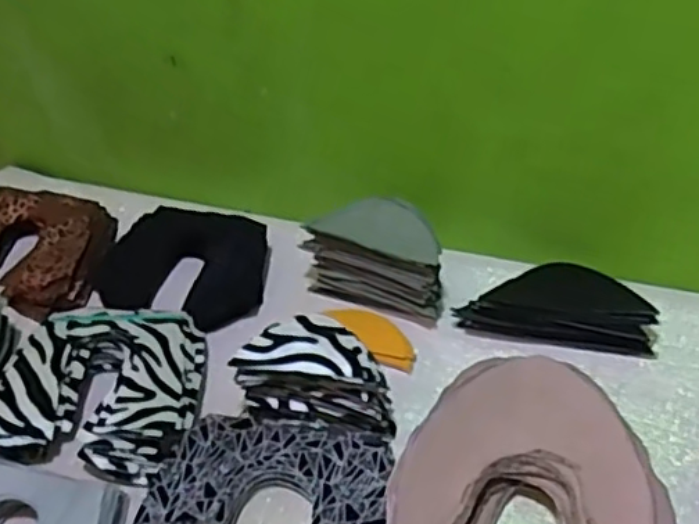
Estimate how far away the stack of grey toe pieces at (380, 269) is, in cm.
70.2
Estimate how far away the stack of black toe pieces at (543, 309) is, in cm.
67.5
